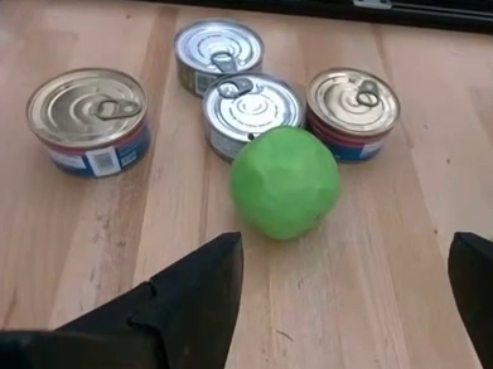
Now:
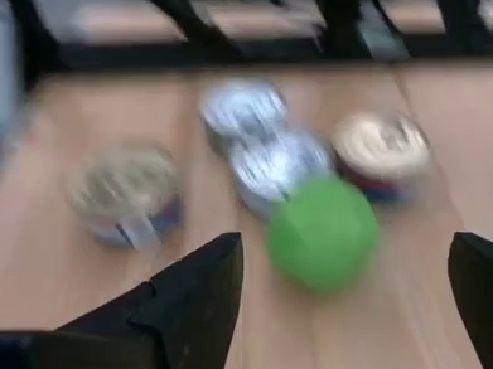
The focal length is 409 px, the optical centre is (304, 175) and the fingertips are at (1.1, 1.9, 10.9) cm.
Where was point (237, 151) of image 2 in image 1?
[208, 90]
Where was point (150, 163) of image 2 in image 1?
[119, 92]
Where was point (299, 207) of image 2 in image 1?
[266, 155]
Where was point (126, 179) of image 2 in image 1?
[92, 106]
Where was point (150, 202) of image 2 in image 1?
[117, 133]
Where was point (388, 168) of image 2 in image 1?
[357, 127]
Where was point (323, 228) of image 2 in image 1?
[288, 180]
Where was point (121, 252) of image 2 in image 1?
[81, 180]
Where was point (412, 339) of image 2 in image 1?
[362, 296]
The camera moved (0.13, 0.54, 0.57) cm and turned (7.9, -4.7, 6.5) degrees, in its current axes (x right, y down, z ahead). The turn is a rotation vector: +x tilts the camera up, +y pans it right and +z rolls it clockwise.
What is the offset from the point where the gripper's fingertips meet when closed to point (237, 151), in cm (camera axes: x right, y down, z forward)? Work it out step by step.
In image 1: (208, 90)
Lens distortion: small
Corrected for the turn = (208, 90) rotated by (-7.9, 4.7, -6.5) degrees = (239, 157)
Disparity in y = 157 - 151 = 6 px, too small to triangulate
Estimated depth ≈ 36.1 cm
Right of the camera = (x - centre x) * depth / focal length = (237 - 304) * 36.1 / 409 = -5.9 cm
Down from the camera = (y - centre y) * depth / focal length = (151 - 175) * 36.1 / 409 = -2.1 cm
From the fingertips = (right, down, depth) - fingertips = (-5.9, -2.1, 36.1) - (1.1, 1.9, 10.9) = (-7.0, -4.0, 25.2) cm
Between the fingers? no
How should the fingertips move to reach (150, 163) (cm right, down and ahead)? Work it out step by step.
In image 1: (119, 92)
Lens distortion: small
Corrected for the turn = (119, 92) rotated by (-7.9, 4.7, -6.5) degrees = (156, 170)
Disparity in y = 170 - 163 = 7 px, too small to triangulate
Estimated depth ≈ 33.5 cm
Right of the camera = (x - centre x) * depth / focal length = (150 - 304) * 33.5 / 409 = -12.6 cm
Down from the camera = (y - centre y) * depth / focal length = (163 - 175) * 33.5 / 409 = -1.0 cm
From the fingertips = (right, down, depth) - fingertips = (-12.6, -1.0, 33.5) - (1.1, 1.9, 10.9) = (-13.7, -2.9, 22.6) cm
Between the fingers? no
